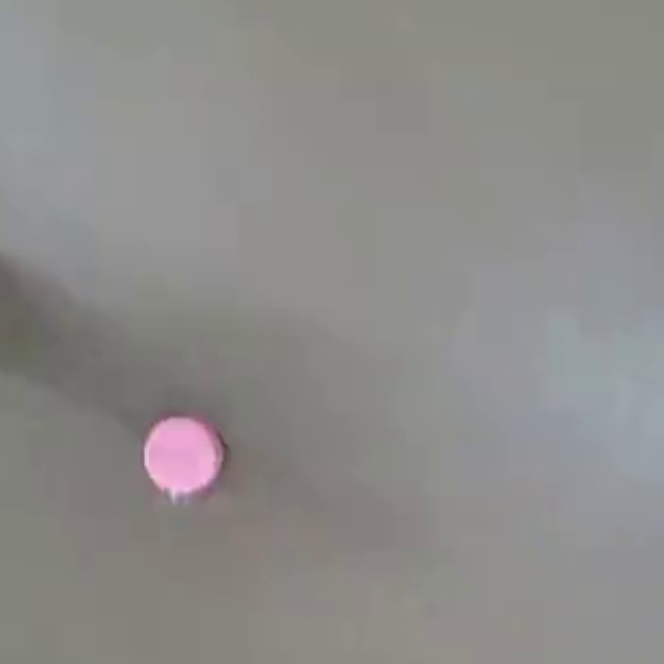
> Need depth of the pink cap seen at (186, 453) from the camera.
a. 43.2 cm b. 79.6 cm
a. 43.2 cm
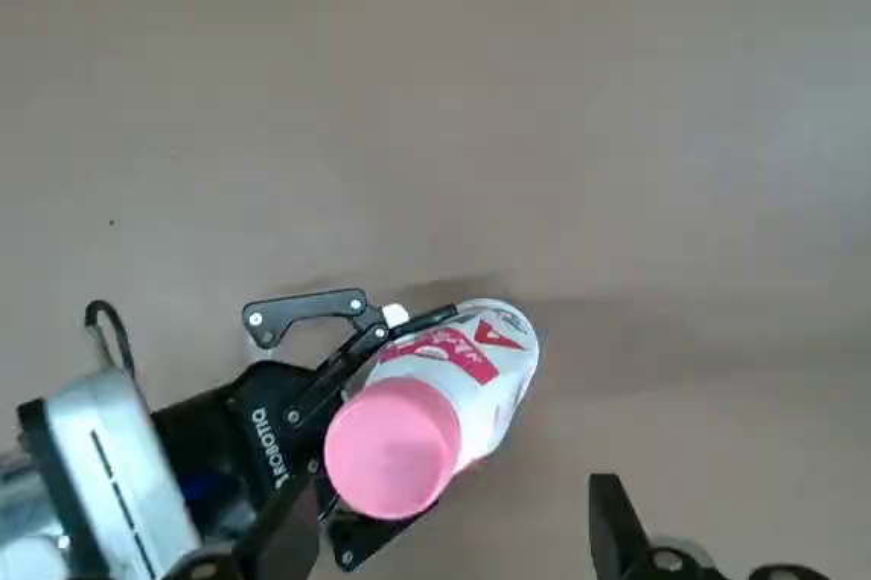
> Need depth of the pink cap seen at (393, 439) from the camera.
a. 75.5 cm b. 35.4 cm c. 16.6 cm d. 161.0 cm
c. 16.6 cm
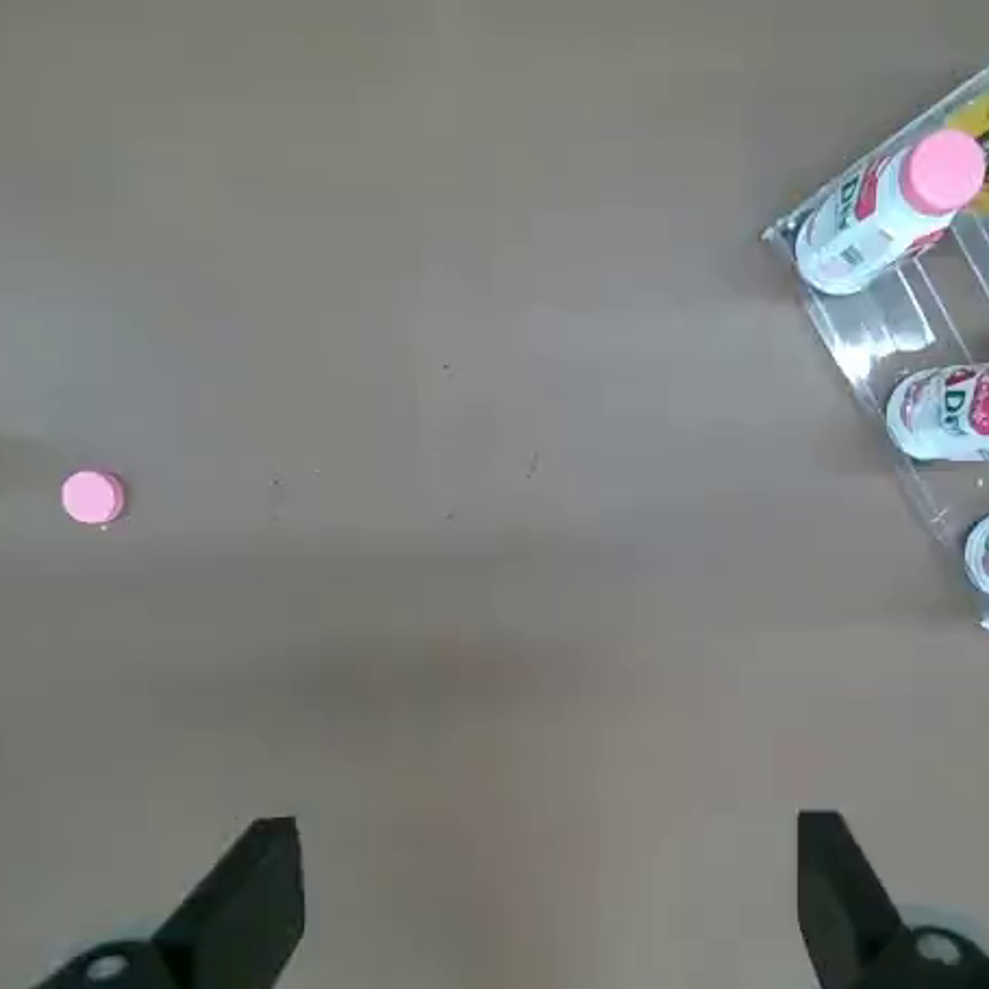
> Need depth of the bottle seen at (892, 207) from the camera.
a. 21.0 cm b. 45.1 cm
b. 45.1 cm
